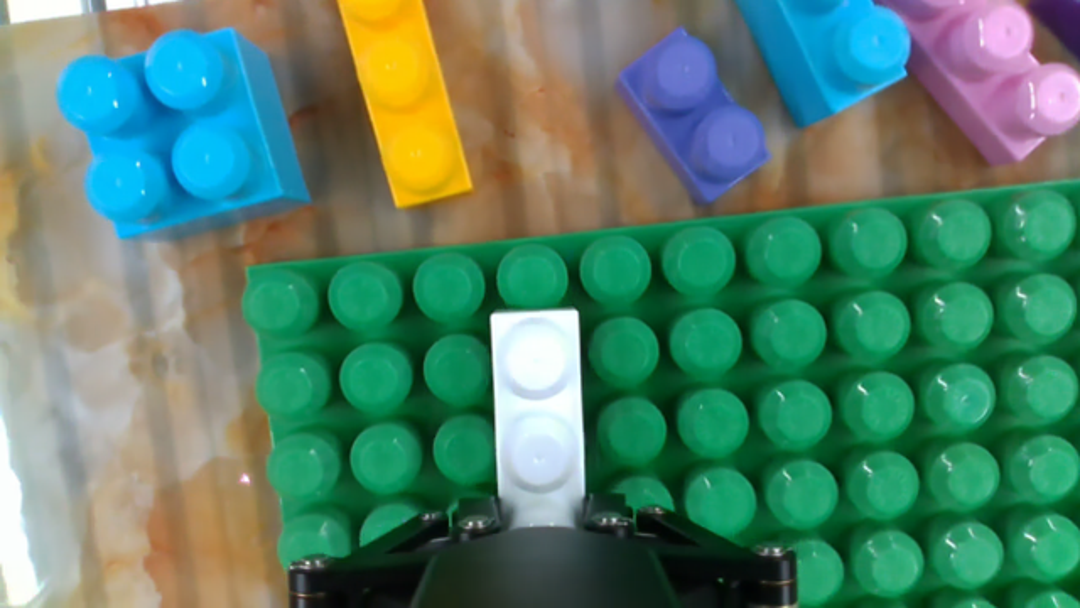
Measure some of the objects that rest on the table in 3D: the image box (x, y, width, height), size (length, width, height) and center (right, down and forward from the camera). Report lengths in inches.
blue toy brick: [57, 29, 253, 211]; [2.5, 2.5, 2.3]; [-5.0, -2.4, 11.4] in
blue toy brick: [616, 29, 155, 175]; [2.4, 1.2, 1.6]; [2.3, -2.8, 11.8] in

